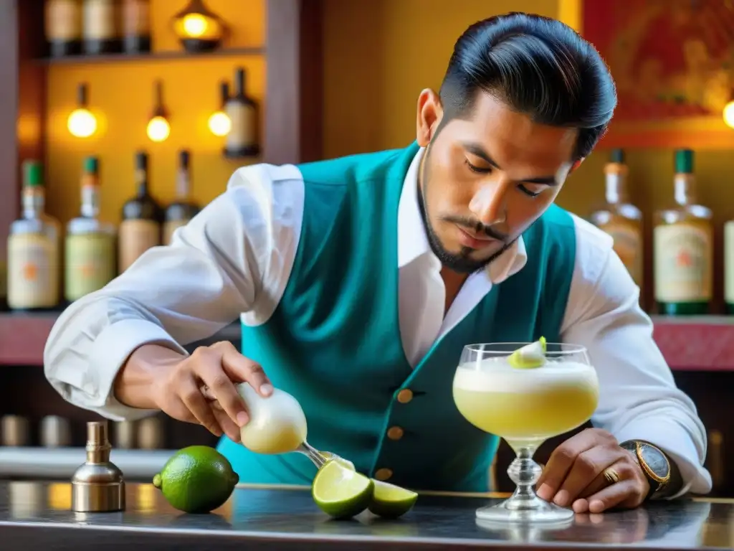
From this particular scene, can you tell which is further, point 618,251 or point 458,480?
point 618,251

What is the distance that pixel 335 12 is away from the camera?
3.46 m

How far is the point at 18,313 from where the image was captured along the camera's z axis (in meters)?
3.37

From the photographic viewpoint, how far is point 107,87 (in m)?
3.69

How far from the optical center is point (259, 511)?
131 centimetres

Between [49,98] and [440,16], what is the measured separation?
146cm

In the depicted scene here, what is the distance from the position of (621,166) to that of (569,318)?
1.27 metres

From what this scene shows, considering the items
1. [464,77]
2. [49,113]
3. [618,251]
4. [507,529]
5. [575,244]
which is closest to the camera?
[507,529]

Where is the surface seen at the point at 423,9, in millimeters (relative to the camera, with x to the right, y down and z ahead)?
(188, -886, 3412)

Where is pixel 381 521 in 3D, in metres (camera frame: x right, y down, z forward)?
(0.02, 0.30, 1.23)

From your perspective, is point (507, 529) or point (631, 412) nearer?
point (507, 529)

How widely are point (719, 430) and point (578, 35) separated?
2023 mm

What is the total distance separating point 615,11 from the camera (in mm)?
3291

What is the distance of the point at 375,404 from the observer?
1847mm

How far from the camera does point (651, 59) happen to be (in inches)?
129

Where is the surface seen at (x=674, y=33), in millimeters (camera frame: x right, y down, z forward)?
(983, -774, 3271)

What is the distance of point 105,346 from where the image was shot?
4.91 ft

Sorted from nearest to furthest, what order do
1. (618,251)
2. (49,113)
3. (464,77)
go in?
1. (464,77)
2. (618,251)
3. (49,113)

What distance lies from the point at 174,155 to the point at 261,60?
465mm

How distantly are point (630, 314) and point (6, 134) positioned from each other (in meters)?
2.44

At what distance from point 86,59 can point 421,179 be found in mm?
2079

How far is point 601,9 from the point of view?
3291mm

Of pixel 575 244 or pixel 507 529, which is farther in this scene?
pixel 575 244
